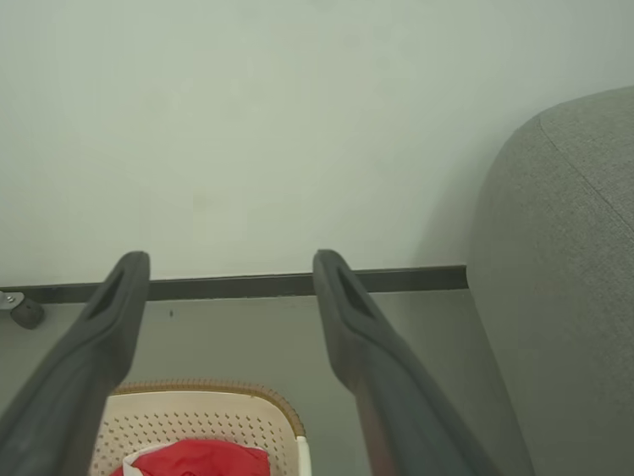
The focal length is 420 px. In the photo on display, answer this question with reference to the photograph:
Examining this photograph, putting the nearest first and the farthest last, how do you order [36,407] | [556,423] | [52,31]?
[36,407], [556,423], [52,31]

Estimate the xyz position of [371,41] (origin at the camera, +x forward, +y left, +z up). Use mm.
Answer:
(476, -59, 217)

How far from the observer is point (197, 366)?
621 mm

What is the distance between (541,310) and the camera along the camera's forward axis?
361 mm

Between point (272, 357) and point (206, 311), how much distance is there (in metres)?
0.165

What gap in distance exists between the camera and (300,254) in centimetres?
66.8

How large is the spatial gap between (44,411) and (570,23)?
557 mm

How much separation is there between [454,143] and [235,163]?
0.283m

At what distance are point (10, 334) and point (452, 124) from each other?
85.1 cm

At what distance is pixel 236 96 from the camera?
518mm

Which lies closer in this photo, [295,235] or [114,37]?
[114,37]

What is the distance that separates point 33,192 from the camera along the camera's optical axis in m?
0.614

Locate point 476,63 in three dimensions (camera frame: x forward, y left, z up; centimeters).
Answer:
(48.7, -17.3, 19.2)

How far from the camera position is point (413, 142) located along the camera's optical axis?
0.548 meters

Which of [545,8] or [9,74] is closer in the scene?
[545,8]

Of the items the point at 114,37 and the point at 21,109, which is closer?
the point at 114,37

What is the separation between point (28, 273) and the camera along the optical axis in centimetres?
73.0

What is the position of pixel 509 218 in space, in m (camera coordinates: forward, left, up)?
(0.425, -0.181, 0.018)

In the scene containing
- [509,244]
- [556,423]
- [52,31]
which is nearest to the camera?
[556,423]

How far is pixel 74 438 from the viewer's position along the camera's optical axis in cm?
6.1

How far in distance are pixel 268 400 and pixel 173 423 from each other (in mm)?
144

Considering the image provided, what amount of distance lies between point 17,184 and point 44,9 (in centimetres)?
29.0

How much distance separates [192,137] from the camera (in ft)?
1.810
